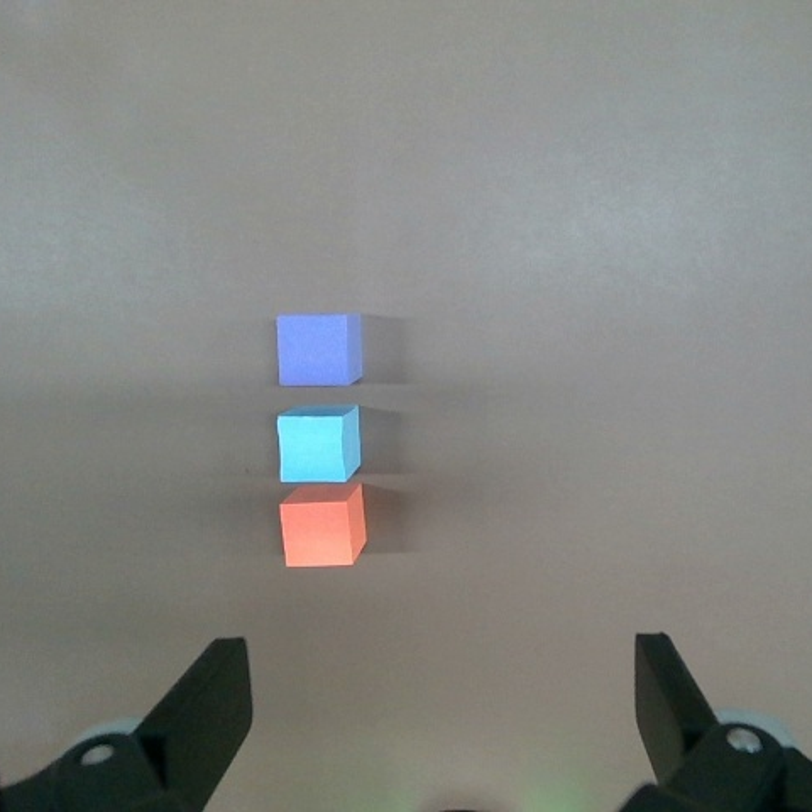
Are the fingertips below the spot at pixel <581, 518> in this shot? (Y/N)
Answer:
Y
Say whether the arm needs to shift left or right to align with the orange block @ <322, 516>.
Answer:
left
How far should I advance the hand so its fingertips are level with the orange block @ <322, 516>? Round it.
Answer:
42 cm
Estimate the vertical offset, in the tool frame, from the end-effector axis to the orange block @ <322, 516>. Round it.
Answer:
9 cm down
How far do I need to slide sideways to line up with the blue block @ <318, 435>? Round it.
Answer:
13 cm left
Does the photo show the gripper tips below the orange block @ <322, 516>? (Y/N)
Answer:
Y
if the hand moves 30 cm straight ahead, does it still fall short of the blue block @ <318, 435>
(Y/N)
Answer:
Y
